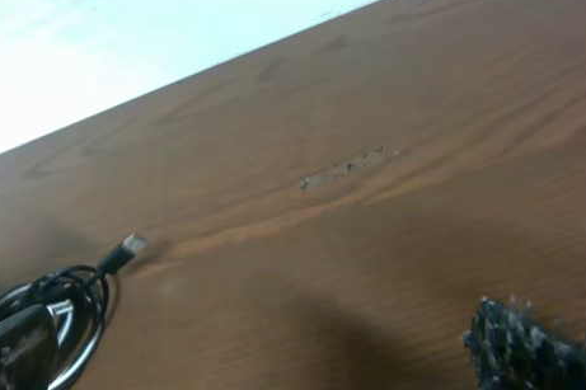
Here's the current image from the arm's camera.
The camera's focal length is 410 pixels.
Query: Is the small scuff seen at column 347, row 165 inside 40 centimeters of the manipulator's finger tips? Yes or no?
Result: yes
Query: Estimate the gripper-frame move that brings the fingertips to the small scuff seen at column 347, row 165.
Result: right: 7.0 centimeters, down: 3.8 centimeters, forward: 23.3 centimeters
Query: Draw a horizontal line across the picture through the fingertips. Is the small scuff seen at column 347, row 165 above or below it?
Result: above
